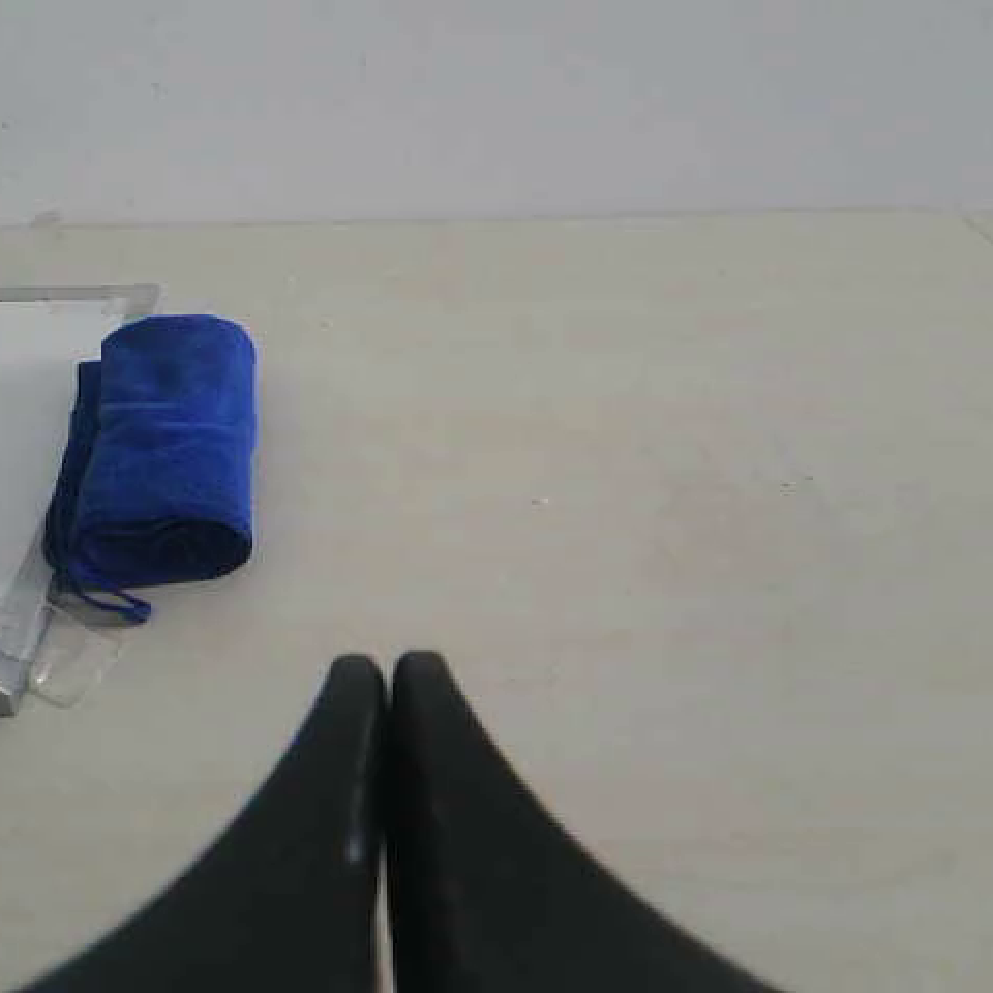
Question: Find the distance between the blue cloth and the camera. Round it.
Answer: It's roughly 40 cm from the lens.

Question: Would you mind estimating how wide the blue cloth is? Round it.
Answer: Around 8 cm, I'd say.

